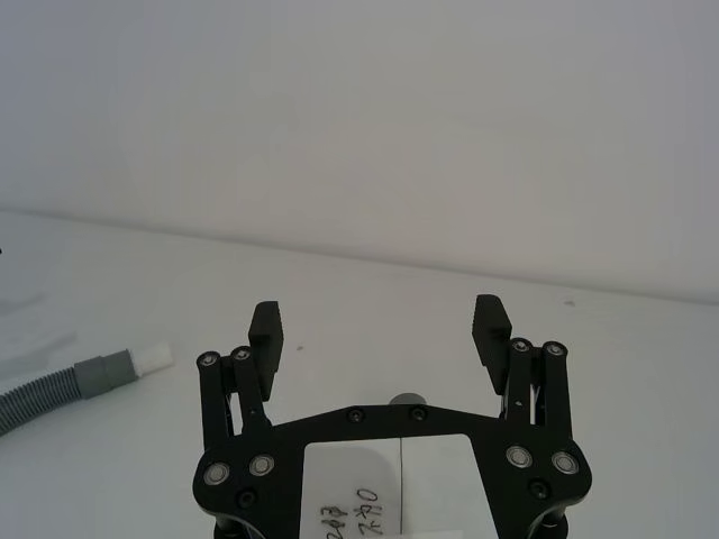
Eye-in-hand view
* **depth offset the point at (316, 151) relative to the point at (65, 337) (cm):** 8
* **the point at (531, 328) z-depth (cm):** 45
* **camera-nearest of the point at (500, 153) and the point at (181, 252):** point at (500, 153)
* **closest to lens, the point at (118, 487) or the point at (221, 322):** point at (118, 487)
